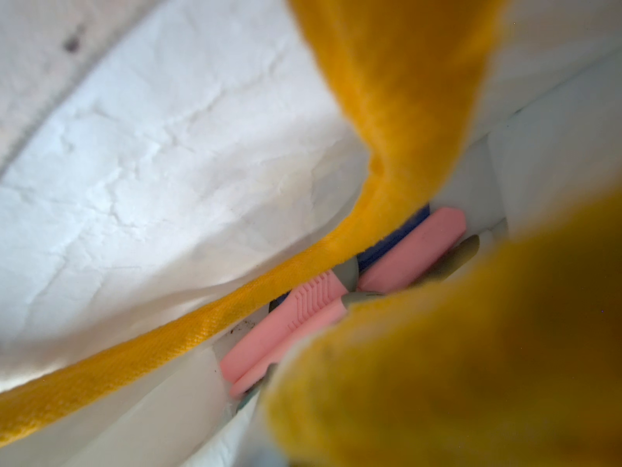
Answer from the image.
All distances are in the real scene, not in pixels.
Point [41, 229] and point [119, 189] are 26 mm apart.
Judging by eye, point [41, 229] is 57 mm from the camera.
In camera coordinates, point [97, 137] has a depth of 46 mm.
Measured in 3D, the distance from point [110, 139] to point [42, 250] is 41 mm.
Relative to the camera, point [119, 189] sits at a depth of 54 mm.
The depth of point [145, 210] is 60 mm.
